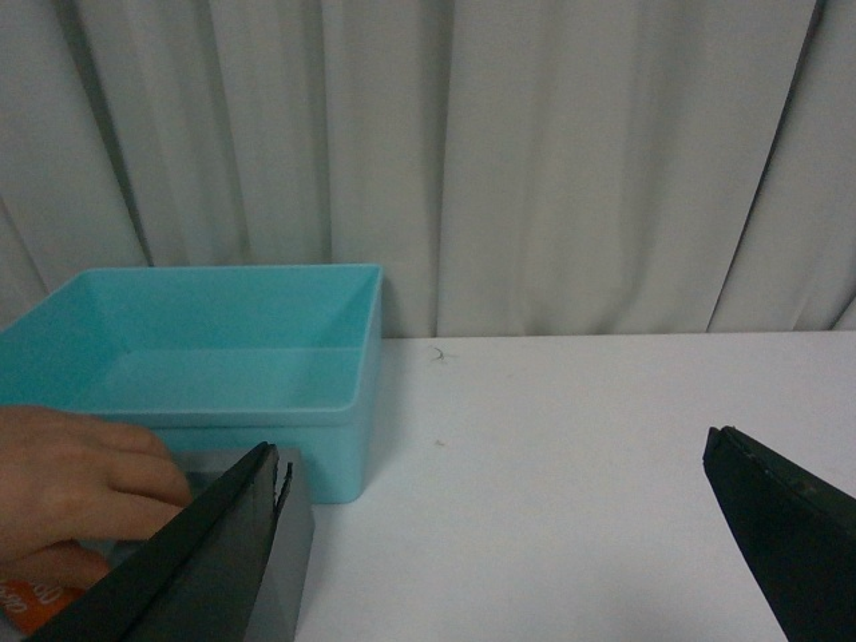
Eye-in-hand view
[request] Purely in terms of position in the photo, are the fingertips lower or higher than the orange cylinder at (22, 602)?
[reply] higher
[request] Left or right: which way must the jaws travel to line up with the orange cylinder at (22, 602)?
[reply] left
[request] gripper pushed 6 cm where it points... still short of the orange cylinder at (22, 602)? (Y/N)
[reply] Y
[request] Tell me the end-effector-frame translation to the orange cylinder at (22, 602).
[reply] left 9.7 in, down 8.8 in, forward 4.3 in
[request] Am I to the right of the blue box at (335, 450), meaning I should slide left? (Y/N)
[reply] Y
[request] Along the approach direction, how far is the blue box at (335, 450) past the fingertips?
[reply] 8.2 in
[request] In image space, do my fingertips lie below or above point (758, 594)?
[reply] above
